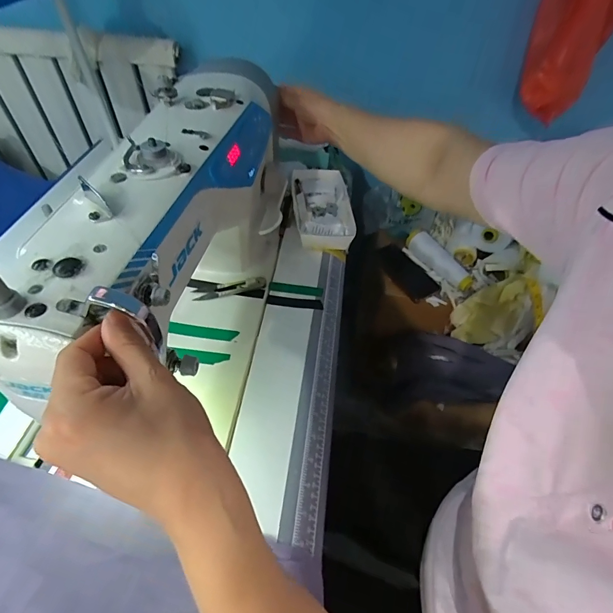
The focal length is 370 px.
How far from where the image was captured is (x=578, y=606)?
0.682 ft

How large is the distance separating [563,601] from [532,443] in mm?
99

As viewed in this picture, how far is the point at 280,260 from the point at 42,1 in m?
0.632

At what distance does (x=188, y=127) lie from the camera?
37.3 cm

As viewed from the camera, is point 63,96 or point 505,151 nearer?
point 505,151

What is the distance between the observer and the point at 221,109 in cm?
40.4

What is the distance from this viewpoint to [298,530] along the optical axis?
0.346m

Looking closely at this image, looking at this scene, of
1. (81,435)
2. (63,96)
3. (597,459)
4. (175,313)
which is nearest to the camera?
(81,435)

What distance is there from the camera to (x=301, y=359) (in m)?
0.458

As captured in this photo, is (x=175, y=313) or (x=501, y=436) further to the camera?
(x=175, y=313)

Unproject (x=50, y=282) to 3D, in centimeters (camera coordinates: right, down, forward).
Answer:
(-15.8, -1.5, 23.1)

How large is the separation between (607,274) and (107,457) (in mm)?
311

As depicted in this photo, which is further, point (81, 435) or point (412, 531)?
point (412, 531)

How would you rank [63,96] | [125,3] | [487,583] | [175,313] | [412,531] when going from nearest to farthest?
[487,583]
[175,313]
[412,531]
[125,3]
[63,96]

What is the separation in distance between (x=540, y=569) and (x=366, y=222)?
754 mm

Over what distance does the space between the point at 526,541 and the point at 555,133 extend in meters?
0.803

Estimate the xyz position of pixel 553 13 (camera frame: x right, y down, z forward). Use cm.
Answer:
(37.2, -44.1, 56.2)

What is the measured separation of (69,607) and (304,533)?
19.5cm

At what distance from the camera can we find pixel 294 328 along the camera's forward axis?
492mm

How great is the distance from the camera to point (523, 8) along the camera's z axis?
1.649ft

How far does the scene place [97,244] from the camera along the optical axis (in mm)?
256

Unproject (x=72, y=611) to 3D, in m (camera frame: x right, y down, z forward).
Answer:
(-0.185, 0.240, 0.294)

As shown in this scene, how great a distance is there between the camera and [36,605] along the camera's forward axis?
294 millimetres
